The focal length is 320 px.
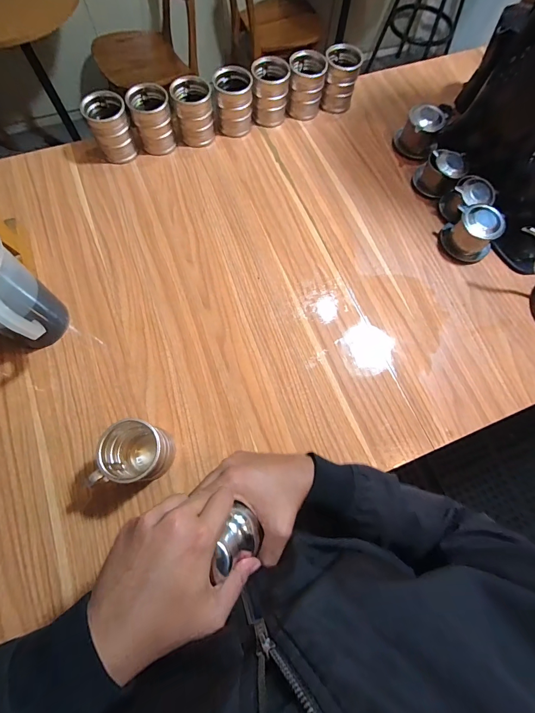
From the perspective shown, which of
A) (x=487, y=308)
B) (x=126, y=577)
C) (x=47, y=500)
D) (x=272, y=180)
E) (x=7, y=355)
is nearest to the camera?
(x=126, y=577)

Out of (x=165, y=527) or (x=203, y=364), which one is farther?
(x=203, y=364)

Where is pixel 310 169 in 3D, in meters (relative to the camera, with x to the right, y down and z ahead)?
(0.089, -0.389, 0.665)

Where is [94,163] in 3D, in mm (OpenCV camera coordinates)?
(-347, -387, 644)

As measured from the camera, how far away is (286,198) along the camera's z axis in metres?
0.633

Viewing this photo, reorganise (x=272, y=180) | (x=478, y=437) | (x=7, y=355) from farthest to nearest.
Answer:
(x=478, y=437)
(x=272, y=180)
(x=7, y=355)

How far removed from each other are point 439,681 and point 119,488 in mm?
410

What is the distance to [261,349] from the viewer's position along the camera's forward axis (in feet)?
1.740

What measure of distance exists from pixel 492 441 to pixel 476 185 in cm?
138.5

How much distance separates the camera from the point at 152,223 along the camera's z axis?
603mm

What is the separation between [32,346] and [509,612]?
0.638 metres

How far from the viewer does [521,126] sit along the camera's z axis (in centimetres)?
59.1

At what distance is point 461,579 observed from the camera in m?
0.227

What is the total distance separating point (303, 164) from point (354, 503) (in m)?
0.644

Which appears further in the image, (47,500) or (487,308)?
(487,308)

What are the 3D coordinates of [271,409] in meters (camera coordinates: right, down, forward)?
(0.005, 0.082, 0.498)

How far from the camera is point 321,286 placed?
57.1 cm

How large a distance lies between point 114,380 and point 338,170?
1.970 feet

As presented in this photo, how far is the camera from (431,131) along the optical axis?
0.650 metres

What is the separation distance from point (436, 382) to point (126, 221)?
24.45 inches

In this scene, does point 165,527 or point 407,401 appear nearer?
point 165,527

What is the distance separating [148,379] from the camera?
19.93 inches

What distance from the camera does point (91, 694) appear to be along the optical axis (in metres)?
0.201
